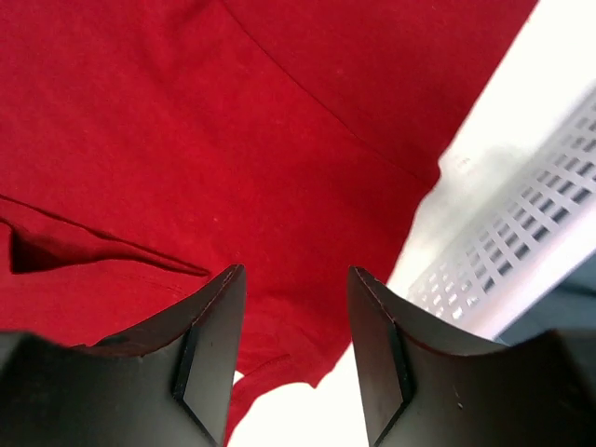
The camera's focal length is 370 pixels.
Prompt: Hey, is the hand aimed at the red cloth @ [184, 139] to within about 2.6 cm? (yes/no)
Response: no

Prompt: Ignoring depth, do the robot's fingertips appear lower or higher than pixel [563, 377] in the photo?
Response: higher

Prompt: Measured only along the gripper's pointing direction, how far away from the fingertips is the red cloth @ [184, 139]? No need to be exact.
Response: 9 cm

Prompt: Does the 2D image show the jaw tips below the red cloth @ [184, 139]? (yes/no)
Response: yes

